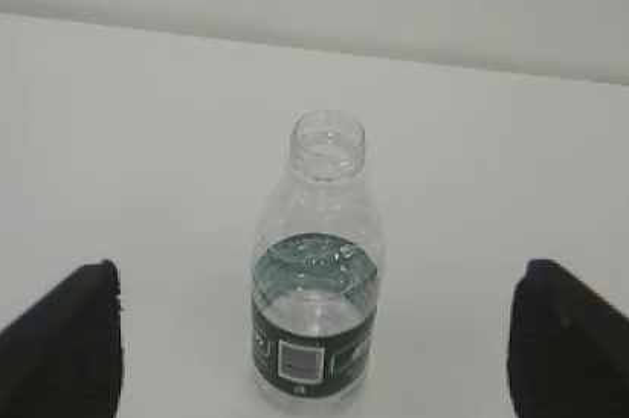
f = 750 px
Prompt: How wide is the bottle where the fingers would close on it?
Response: 5.8 cm or so.

Prompt: At what distance from the camera does the bottle appear?
Response: I'd estimate 31.7 cm.

